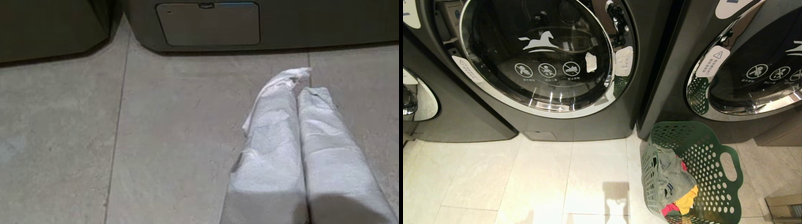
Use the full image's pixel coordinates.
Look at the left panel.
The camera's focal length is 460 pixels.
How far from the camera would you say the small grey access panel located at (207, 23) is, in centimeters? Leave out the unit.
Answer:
75.4
